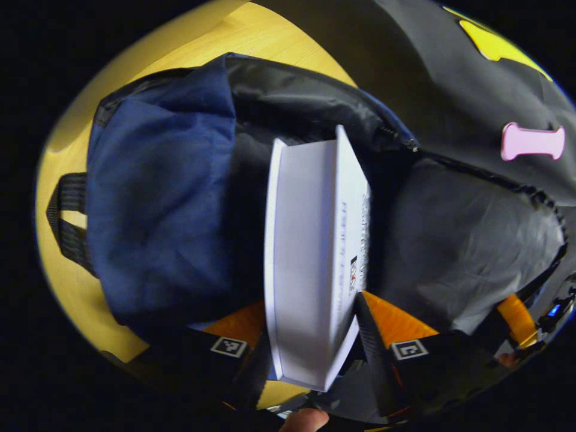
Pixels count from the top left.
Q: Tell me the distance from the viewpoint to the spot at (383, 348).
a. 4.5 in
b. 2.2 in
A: b
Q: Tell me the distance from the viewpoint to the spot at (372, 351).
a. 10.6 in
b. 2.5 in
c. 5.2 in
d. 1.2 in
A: b
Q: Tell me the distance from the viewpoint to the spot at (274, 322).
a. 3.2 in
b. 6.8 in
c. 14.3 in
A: a
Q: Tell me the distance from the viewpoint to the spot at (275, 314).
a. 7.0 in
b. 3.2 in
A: b
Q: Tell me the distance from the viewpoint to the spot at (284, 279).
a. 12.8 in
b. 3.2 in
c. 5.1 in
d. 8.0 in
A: b
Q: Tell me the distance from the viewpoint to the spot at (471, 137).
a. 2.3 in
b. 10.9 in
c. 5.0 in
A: b
